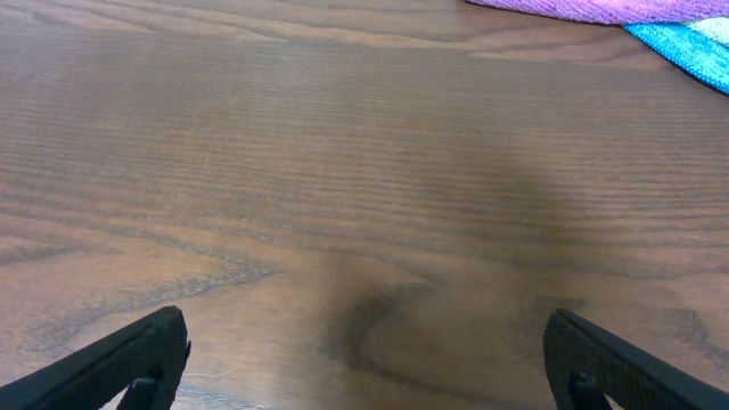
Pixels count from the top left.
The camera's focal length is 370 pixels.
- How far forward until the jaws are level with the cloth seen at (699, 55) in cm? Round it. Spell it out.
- Twenty-two centimetres.
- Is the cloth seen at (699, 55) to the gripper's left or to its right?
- Right.
